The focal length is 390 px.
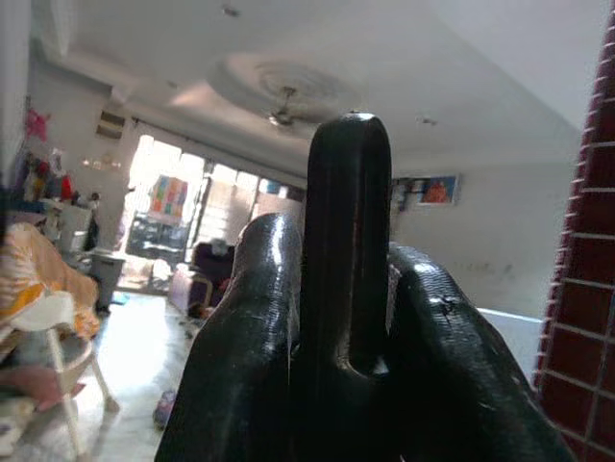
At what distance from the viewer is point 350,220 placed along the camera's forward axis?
0.070 m

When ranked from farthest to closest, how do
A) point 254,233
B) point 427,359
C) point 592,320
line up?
point 592,320 → point 254,233 → point 427,359

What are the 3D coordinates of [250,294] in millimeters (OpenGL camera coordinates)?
(-10, -11, -67)

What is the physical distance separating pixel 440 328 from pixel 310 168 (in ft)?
0.126

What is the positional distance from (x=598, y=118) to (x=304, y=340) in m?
0.510

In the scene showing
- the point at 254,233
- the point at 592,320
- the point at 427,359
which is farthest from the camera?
the point at 592,320

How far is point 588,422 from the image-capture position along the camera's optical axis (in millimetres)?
396

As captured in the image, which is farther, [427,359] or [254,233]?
[254,233]

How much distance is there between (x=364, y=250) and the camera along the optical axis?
0.225 feet

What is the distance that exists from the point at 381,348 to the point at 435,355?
0.038 feet

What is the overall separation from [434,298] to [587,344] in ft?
1.458

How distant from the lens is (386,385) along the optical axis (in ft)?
0.215

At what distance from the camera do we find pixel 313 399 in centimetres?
6.7

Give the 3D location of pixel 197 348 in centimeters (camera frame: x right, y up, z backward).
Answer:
(-1.8, -2.0, -6.3)

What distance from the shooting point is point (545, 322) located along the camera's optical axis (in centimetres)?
44.3

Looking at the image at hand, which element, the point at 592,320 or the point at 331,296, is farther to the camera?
the point at 592,320

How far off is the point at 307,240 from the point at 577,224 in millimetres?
462

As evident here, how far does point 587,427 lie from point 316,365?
0.467 metres

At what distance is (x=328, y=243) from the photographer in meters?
0.070

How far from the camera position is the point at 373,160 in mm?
74

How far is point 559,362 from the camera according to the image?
1.396 ft

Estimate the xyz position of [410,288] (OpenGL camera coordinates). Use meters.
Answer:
(0.018, -0.011, -0.071)

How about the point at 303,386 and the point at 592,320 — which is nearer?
the point at 303,386
